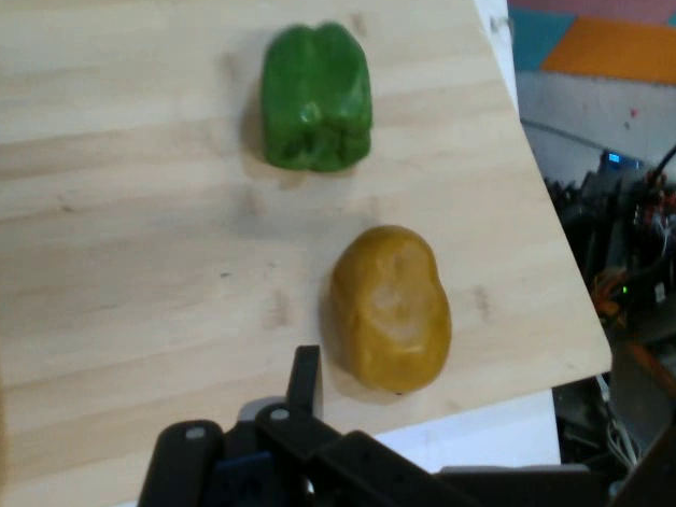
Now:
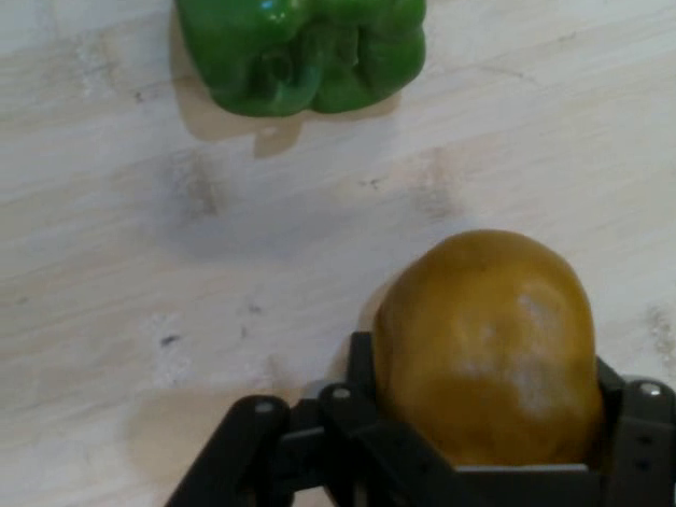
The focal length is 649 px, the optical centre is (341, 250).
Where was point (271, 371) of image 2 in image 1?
[276, 297]
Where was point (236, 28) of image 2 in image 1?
[287, 122]
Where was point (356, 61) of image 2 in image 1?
[338, 147]
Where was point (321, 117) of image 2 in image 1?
[315, 174]
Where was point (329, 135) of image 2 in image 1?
[318, 184]
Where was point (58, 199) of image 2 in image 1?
[174, 199]
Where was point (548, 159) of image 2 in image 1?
[430, 210]
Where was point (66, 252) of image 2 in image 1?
[175, 225]
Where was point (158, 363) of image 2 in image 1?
[218, 286]
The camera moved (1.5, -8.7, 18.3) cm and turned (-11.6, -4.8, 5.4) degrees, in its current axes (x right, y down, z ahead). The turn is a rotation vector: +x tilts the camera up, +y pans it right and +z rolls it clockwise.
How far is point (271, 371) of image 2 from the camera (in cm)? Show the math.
Same point in image 1: (276, 297)
Lens distortion: small
With the camera's turn undone = (276, 297) rotated by (11.6, 4.8, -5.4) degrees = (329, 169)
Parallax in y = 169 - 371 = -202 px
Pixels from centre = 169 - 250 = -81 px
Depth = (focal length × move down - pixels from centre × move ahead) / parallax = (649 × (-8.7) - (-81) × 18.3) / (-202) = (-5646.3 - (-1482.3)) / (-202) = -4164 / (-202) = 20.6 cm
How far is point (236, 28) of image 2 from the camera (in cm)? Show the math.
Same point in image 1: (287, 122)
Lens distortion: small
With the camera's turn undone = (287, 122) rotated by (11.6, 4.8, -5.4) degrees = (321, -18)
Parallax in x = 321 - 236 = 85 px
Pixels from centre = 321 - 341 = -20 px
Depth = (focal length × move right - pixels from centre × move ahead) / parallax = (649 × 1.5 - (-20) × 18.3) / 85 = (973.5 - (-366)) / 85 = 1339.5 / 85 = 15.8 cm
